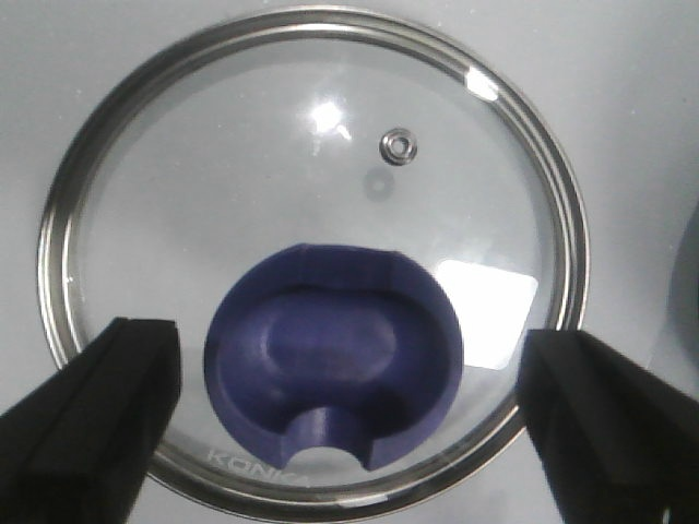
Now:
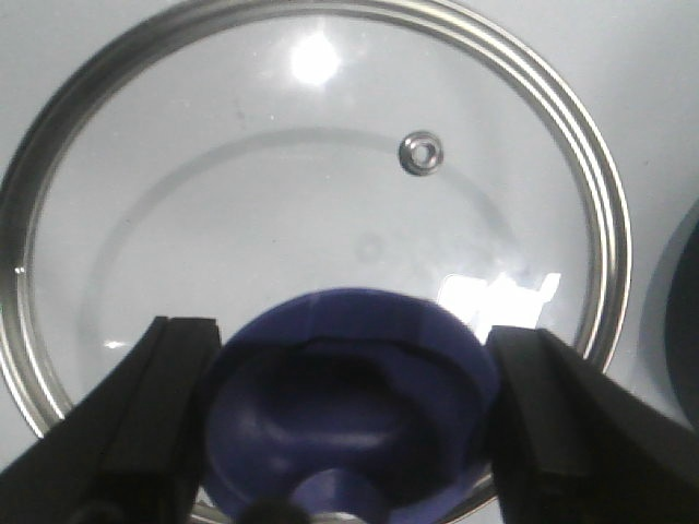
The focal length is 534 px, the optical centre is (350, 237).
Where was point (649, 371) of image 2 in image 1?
[675, 333]
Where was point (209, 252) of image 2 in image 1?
[196, 189]
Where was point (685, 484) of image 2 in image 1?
on the gripper
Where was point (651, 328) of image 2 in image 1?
[680, 285]
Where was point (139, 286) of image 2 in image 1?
[118, 225]
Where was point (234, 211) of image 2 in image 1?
[225, 142]
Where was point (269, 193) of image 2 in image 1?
[264, 123]
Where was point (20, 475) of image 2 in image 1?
on the gripper
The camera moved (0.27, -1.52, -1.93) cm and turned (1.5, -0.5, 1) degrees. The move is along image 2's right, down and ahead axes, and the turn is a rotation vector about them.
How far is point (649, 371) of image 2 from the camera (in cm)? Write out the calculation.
Match in image 1: (675, 333)
Lens distortion: small
Without the rotation = (675, 333) rotated by (-1.5, 0.5, -1) degrees = (685, 342)
Disparity in x = 685 - 649 = 36 px
Pixels from centre = 685 - 350 = 335 px
Depth = (focal length * move right - pixels from centre * move ahead) / disparity = (534 * 0.27 - 335 * (-1.93)) / 36 = (144.18 - (-646.55)) / 36 = 790.73 / 36 = 22.0 cm
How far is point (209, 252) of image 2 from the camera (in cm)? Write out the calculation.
Match in image 1: (196, 189)
Lens distortion: small
Without the rotation = (196, 189) rotated by (-1.5, 0.5, -1) degrees = (201, 206)
Disparity in y = 206 - 252 = -46 px
Pixels from centre = 206 - 237 = -31 px
Depth = (focal length * move down - pixels from centre * move ahead) / disparity = (534 * (-1.52) - (-31) * (-1.93)) / (-46) = (-811.68 - 59.83) / (-46) = -871.51 / (-46) = 18.9 cm
